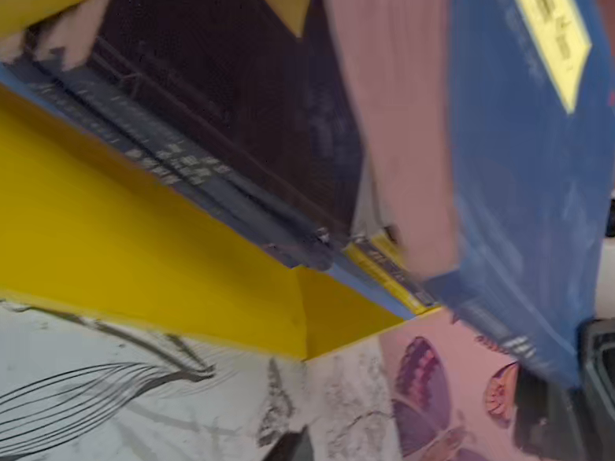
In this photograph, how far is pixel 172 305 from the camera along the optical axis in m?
0.467

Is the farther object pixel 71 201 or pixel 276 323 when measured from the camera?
pixel 276 323

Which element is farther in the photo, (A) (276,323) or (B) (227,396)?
(A) (276,323)

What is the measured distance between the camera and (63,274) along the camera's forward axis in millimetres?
386

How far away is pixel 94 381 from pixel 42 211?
0.105 m

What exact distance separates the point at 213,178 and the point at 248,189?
0.016 m

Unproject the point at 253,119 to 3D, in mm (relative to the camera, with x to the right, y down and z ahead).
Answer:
(-22, -48, 251)

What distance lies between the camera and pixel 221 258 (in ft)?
1.806

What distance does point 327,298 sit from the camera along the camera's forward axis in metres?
0.666

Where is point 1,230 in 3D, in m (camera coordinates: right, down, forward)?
(-0.162, -0.003, 0.357)

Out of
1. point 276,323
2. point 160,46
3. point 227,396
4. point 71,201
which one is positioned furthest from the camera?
point 276,323

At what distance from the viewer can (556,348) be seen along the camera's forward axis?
0.179m

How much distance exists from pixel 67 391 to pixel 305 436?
308 mm

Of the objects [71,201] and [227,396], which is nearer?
[71,201]

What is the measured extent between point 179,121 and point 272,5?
0.283ft

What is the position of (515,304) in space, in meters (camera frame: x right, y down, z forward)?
(0.058, 0.020, 0.144)

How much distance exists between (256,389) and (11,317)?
0.246 m

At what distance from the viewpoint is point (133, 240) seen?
0.452 meters

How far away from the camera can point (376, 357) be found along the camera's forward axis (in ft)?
2.948

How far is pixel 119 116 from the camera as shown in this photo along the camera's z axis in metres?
0.212

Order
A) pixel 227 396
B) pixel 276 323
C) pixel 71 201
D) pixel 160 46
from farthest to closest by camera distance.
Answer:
pixel 276 323 → pixel 227 396 → pixel 71 201 → pixel 160 46

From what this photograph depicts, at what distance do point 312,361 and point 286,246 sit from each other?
396 millimetres

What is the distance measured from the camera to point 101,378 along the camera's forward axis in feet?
1.316
